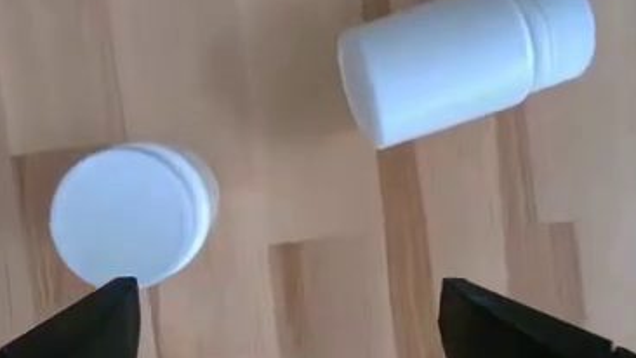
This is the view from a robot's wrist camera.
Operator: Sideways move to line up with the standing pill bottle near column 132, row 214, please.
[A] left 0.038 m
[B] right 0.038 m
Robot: A
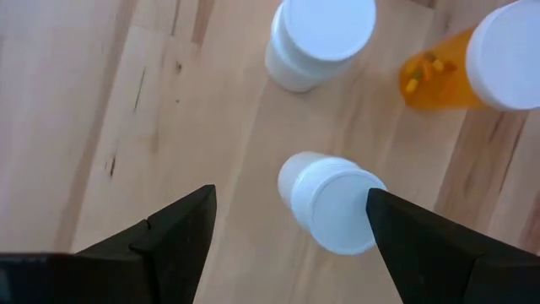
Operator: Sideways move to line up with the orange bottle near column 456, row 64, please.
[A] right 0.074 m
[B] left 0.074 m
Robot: A
